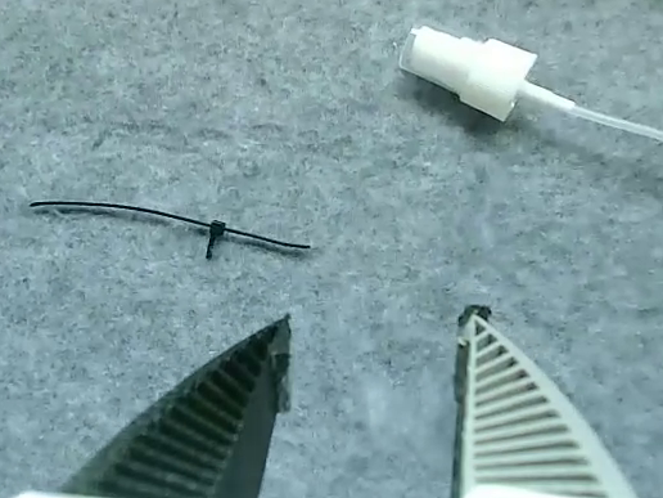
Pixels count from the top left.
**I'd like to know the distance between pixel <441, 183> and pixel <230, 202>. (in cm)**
~7.6 centimetres

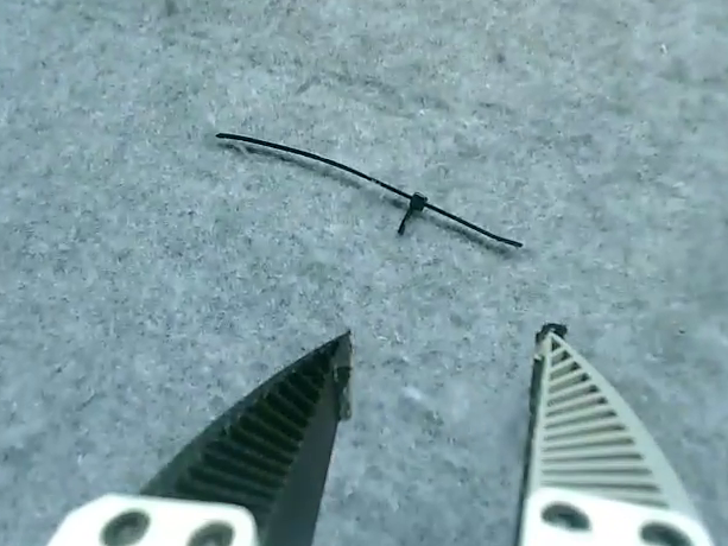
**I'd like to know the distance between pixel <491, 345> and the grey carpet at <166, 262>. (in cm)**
~11.1 centimetres

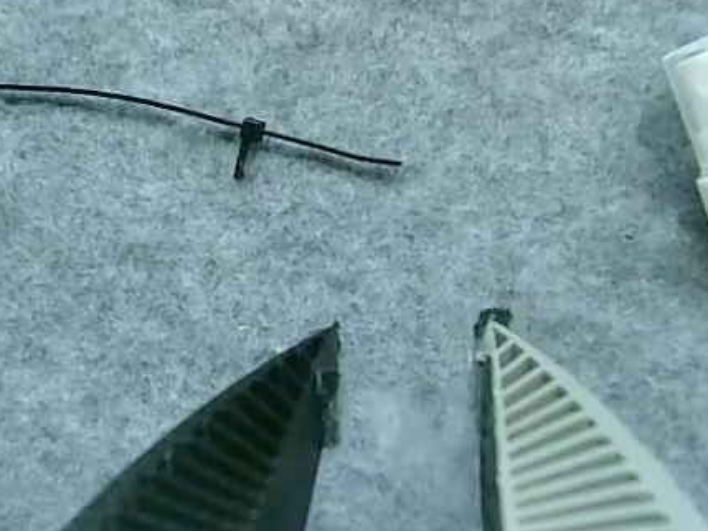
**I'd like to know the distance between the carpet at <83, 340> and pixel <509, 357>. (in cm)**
~10.0 centimetres

